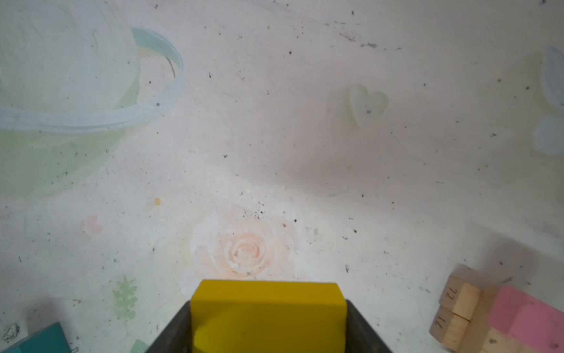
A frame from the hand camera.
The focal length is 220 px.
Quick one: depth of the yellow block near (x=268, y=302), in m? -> 0.079 m
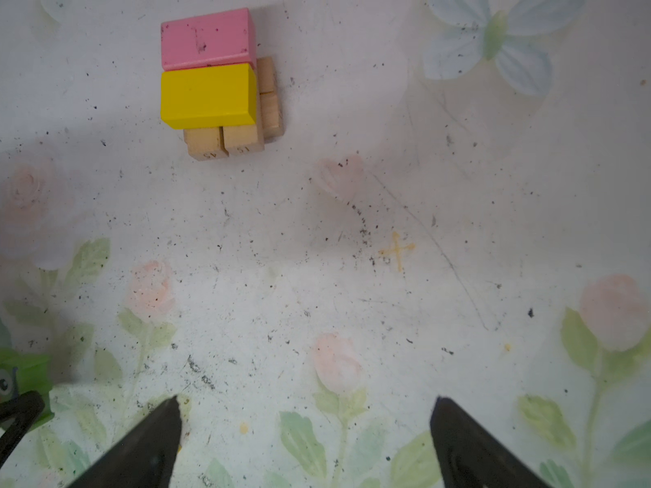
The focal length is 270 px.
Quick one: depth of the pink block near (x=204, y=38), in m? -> 0.174 m
